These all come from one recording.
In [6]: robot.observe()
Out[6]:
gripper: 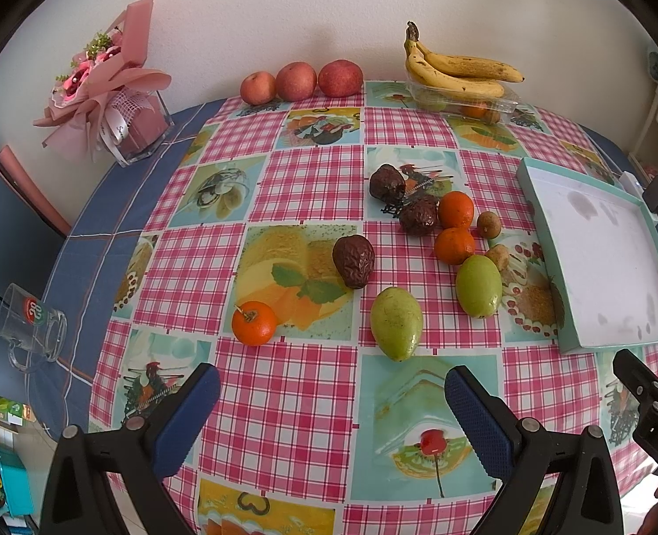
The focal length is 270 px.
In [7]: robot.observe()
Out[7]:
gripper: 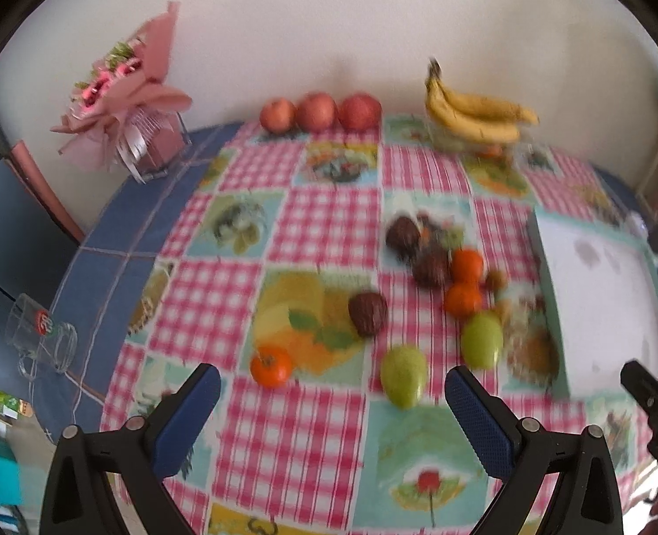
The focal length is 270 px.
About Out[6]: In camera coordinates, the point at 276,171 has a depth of 12 inches.
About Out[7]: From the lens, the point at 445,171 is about 13 inches away.
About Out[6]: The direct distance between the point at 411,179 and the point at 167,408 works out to 12 inches.
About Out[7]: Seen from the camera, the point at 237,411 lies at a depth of 8 inches.
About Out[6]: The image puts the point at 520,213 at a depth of 10 inches.
